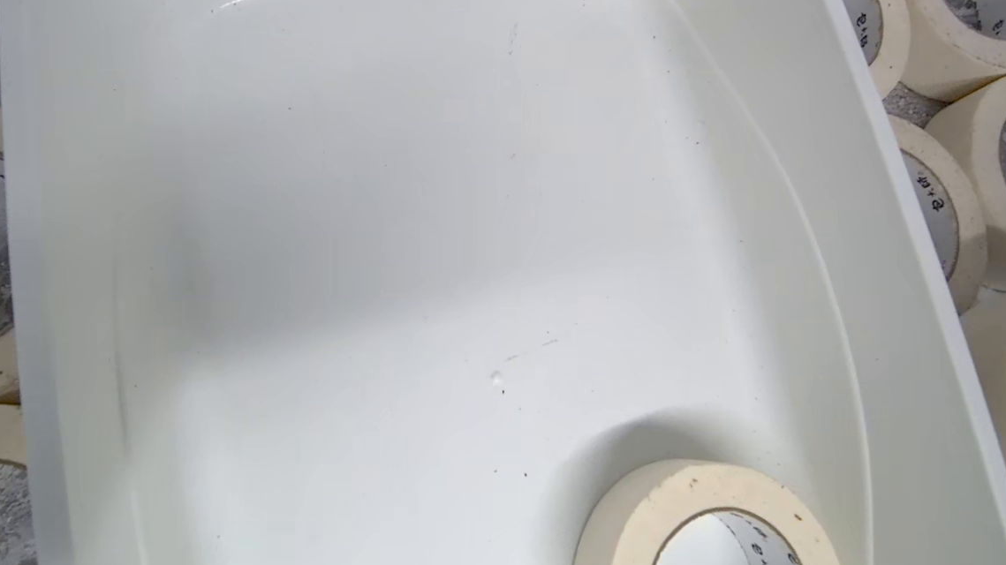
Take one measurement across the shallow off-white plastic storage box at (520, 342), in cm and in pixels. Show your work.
Real size ≈ 33.7 cm
Edge pixels: (20, 345), (961, 341)
Apparent size = √((961 − 20)² + (345 − 341)²) = 941 px
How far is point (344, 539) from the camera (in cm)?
26.3
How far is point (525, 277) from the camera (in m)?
0.30
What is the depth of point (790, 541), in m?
0.26
